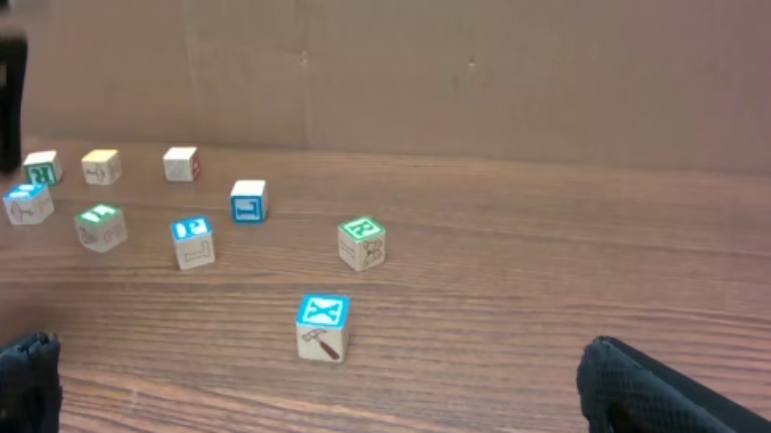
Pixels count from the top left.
Question: Scanning the image column by column from left to right, which do you reach first, the blue-faced cube at <322, 319> or the green-faced cube at <102, 231>?
Answer: The green-faced cube.

Question: Starting a slow upward pan at the bottom of the picture, which would a viewer see before the other: the green-faced cube at <102, 231> or the blue-faced cube at <322, 319>?
Answer: The blue-faced cube.

Question: Looking from the camera, should the label 'the blue-faced cube at <322, 319> is on the left of the green-faced cube at <102, 231>' be rejected?
Answer: Yes.

